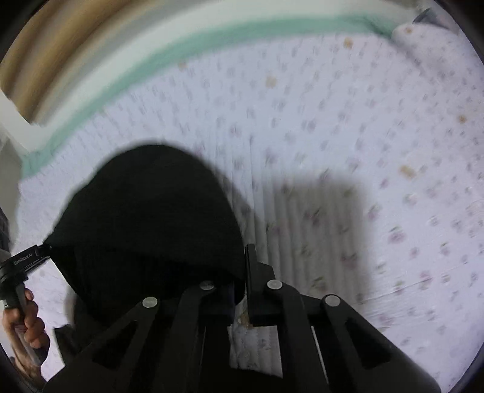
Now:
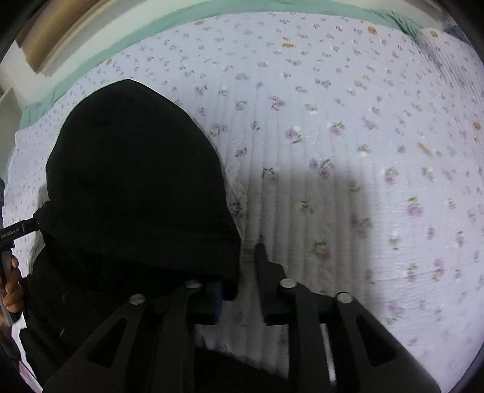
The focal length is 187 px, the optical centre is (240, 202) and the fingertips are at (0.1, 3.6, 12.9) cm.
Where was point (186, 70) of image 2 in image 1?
[180, 122]
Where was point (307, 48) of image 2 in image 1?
[289, 81]
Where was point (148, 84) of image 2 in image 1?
[148, 140]
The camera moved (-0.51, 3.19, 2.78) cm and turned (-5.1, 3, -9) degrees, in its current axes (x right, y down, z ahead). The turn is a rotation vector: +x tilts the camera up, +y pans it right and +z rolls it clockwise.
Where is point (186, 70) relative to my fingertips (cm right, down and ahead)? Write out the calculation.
Match in image 1: (180, 122)
Lens distortion: too large to triangulate
Depth by eye ≈ 20.4 cm
Right of the camera ≈ -7.4 cm
Down from the camera ≈ -18.3 cm
From the fingertips = (right, down, depth) - fingertips = (-7.4, -18.3, 20.4) - (0.1, 3.6, 12.9) = (-7.5, -21.9, 7.5) cm
If I closed now, would that point be between the fingertips? no
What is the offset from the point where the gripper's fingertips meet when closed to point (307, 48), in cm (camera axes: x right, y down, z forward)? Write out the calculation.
Match in image 1: (289, 81)
Lens distortion: too large to triangulate
Depth by eye ≈ 17.6 cm
Right of the camera ≈ 9.1 cm
Down from the camera ≈ -20.8 cm
From the fingertips = (right, down, depth) - fingertips = (9.1, -20.8, 17.6) - (0.1, 3.6, 12.9) = (9.0, -24.4, 4.7) cm
If I closed now, would that point be between the fingertips? no
